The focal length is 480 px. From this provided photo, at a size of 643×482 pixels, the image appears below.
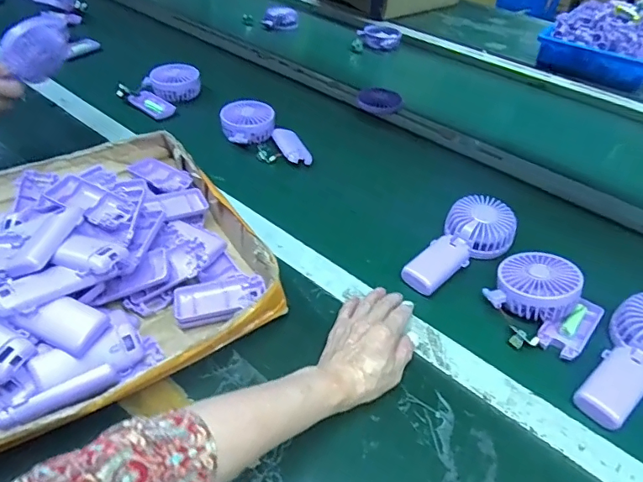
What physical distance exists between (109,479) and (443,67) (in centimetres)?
119.4

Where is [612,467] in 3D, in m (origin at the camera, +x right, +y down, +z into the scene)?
(0.259, 0.202, 0.431)

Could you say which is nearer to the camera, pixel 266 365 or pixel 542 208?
pixel 266 365

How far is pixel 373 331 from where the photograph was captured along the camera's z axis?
0.479m

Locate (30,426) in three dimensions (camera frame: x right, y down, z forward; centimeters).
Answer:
(-23.3, 14.9, 38.9)

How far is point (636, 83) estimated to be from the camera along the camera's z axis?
3.498 feet

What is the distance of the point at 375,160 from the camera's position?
2.627 ft

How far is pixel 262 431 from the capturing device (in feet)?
1.206

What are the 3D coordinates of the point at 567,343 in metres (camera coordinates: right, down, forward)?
(0.271, 0.113, 0.532)

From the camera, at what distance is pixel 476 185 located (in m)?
0.767

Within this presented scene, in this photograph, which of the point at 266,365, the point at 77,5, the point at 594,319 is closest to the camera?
the point at 266,365

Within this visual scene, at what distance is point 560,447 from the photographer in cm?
44.6

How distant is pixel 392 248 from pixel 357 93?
379 millimetres

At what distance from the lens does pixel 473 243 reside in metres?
0.624

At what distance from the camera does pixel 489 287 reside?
0.594 metres

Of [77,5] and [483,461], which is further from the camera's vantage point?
[77,5]

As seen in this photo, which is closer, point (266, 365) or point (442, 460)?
point (442, 460)

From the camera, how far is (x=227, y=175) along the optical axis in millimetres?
779

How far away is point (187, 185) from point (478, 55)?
88.9 cm

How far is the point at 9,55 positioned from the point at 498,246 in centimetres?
74.0

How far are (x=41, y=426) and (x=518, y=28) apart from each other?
1.535 metres

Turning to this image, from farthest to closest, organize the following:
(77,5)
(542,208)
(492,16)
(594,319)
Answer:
(492,16), (77,5), (542,208), (594,319)

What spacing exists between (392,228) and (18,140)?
694 mm
